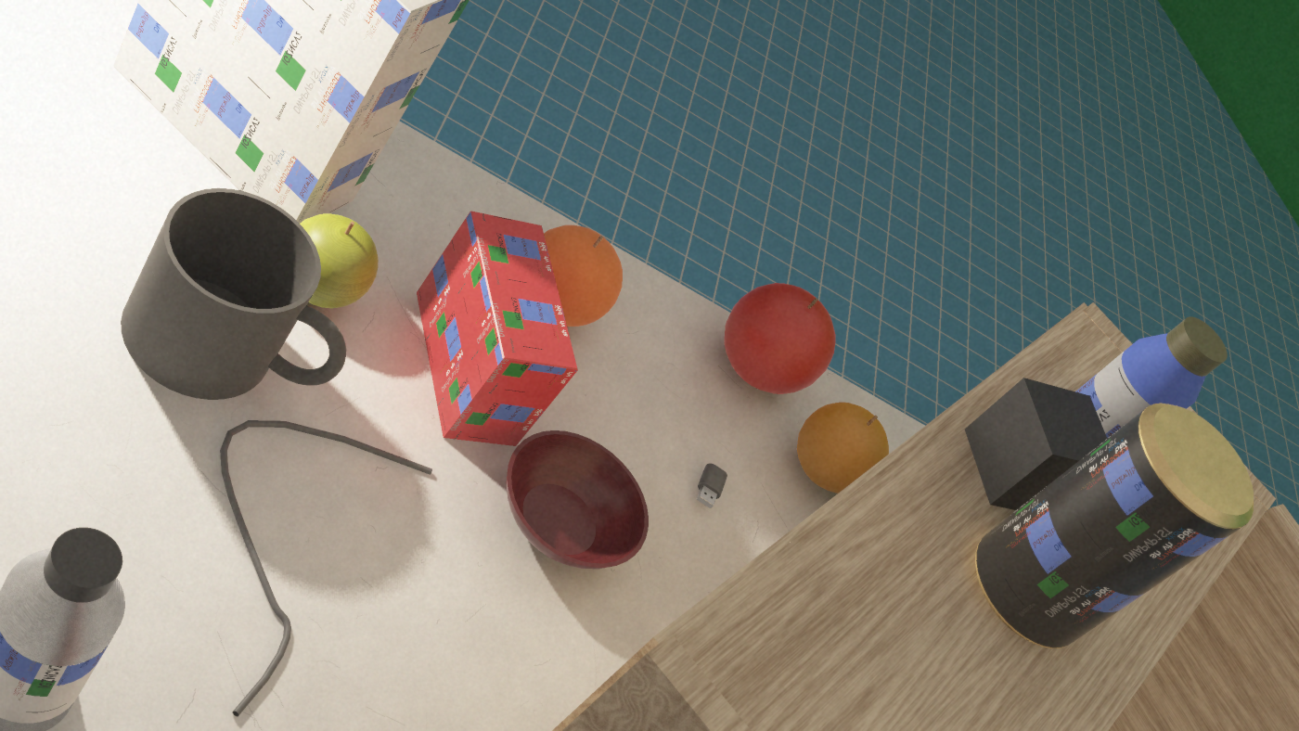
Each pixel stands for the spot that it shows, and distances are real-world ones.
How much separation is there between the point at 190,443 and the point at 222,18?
10.76 inches

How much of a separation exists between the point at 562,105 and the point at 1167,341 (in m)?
1.633

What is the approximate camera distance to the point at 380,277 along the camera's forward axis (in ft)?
3.365

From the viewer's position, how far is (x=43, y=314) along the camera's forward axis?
86.9 centimetres

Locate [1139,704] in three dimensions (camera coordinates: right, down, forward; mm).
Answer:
(327, 226, 1013)

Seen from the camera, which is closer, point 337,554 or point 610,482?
point 337,554

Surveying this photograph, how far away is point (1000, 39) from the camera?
3.342 metres

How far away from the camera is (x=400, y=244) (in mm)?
1055

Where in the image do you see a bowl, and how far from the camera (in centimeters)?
(576,500), 99.1 centimeters

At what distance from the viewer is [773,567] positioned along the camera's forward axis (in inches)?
26.46

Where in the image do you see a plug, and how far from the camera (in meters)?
[711, 484], 1.058 meters

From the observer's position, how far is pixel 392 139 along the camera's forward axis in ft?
3.665

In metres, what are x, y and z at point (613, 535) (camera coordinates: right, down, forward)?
(-0.023, 0.110, 0.979)

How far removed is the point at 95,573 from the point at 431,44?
42.1cm

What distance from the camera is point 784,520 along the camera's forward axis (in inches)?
42.90

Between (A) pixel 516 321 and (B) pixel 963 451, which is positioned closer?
(B) pixel 963 451

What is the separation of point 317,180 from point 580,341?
8.96 inches

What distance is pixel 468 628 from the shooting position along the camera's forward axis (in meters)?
0.891

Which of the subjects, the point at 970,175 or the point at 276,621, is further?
the point at 970,175
